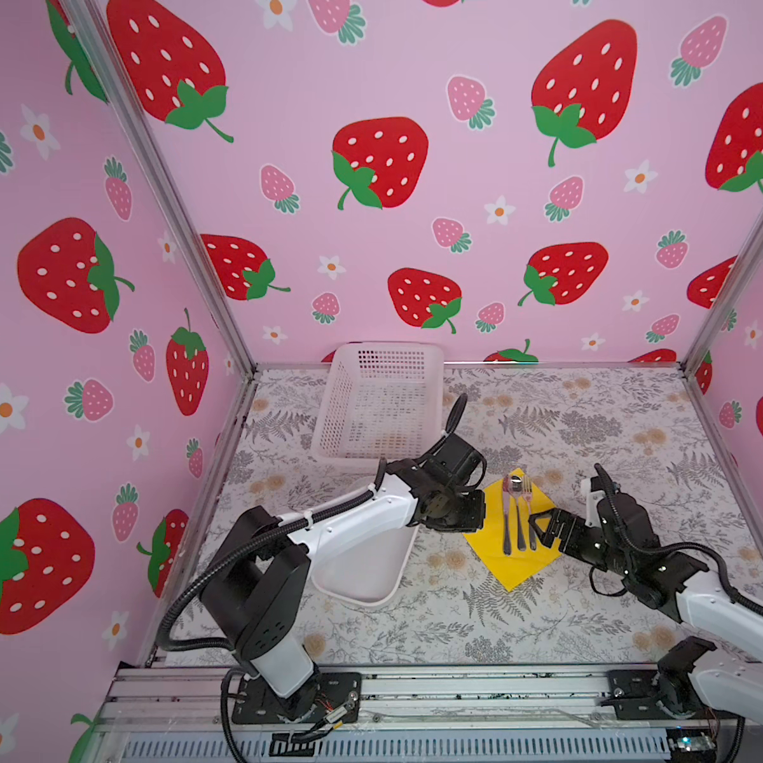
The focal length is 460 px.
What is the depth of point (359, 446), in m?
1.074
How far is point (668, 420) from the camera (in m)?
1.138
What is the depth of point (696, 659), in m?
0.655
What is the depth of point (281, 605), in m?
0.458
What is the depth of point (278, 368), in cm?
123.6
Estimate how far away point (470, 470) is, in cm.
71.1
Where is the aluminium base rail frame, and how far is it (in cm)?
(515, 713), 74.3 cm
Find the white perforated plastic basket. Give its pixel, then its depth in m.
(379, 398), 1.170 m
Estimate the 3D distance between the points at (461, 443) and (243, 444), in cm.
63.8
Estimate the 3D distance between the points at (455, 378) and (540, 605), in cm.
59.9
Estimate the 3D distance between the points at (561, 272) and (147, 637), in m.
1.125
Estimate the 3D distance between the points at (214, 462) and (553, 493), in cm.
79.5
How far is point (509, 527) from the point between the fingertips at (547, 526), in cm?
10.7
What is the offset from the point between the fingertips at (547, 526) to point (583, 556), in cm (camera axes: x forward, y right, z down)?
-10.7, 3.6, 2.2
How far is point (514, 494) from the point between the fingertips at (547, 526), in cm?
13.3
